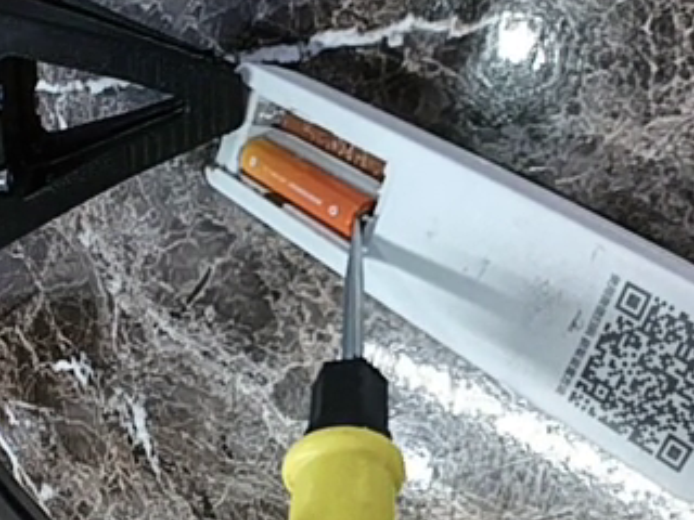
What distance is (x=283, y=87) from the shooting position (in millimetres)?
177

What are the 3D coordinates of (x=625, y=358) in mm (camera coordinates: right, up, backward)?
(51, -18, -129)

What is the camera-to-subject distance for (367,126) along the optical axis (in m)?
0.161

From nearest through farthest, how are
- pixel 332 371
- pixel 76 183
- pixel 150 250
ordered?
pixel 332 371
pixel 76 183
pixel 150 250

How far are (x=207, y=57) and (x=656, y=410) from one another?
0.132 metres

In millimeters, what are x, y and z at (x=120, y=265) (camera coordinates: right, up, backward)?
(-81, -2, -256)

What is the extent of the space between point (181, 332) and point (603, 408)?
147 millimetres

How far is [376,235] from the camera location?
16.3 centimetres

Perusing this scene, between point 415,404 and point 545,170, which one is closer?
point 545,170

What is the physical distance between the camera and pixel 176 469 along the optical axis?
9.70 inches

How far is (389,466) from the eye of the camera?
0.351ft

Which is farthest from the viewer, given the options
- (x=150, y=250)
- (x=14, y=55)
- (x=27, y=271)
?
(x=27, y=271)

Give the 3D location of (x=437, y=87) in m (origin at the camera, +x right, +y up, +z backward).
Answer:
(0.022, 0.041, -0.174)

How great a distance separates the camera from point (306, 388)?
20.7 cm

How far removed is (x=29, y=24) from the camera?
0.145 meters

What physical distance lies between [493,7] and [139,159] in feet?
0.307

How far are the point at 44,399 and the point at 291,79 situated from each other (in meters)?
0.201

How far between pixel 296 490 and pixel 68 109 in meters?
0.217

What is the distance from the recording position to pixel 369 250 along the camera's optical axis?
16.4 centimetres

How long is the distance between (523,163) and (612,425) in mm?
62

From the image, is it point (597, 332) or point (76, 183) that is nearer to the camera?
point (597, 332)

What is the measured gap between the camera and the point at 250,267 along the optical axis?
0.708 ft
